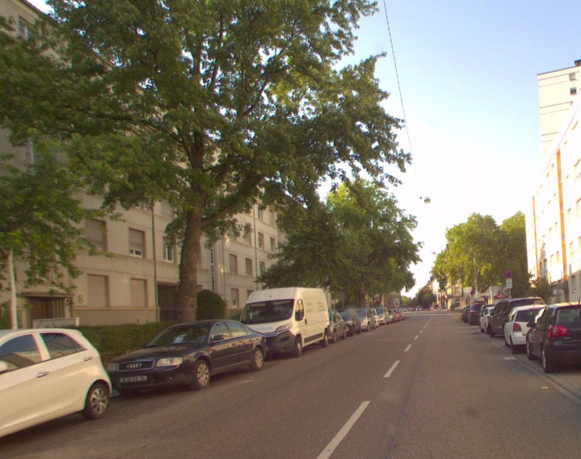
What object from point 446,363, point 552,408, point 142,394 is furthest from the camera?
point 446,363

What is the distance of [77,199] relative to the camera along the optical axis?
45.5ft

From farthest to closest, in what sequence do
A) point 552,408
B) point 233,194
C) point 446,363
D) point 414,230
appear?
point 414,230, point 233,194, point 446,363, point 552,408

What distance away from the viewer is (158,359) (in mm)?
10432

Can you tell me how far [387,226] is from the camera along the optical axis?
61.4m

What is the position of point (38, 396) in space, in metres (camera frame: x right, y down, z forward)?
(-3.20, 2.24, 7.48)

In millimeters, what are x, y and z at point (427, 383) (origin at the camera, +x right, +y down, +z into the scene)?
(2583, 2871, 8852)

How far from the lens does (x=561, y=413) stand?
18.3 ft

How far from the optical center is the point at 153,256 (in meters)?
35.2

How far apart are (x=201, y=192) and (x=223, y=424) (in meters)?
18.3

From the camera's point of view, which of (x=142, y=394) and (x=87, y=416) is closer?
(x=87, y=416)

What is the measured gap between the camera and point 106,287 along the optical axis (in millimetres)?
30708

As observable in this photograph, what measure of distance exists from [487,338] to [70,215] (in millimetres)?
15673

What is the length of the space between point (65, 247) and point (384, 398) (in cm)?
1130

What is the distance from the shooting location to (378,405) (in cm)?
707

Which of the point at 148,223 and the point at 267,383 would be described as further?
the point at 148,223

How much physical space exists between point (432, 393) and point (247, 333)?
6.61 meters

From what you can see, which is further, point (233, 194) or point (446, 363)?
point (233, 194)

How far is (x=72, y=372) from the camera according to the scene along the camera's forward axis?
26.7ft

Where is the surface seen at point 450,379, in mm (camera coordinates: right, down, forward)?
(3127, 2913, 9065)

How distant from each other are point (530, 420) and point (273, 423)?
3.32m

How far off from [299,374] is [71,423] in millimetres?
4378

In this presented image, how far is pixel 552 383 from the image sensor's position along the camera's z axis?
7.86 metres
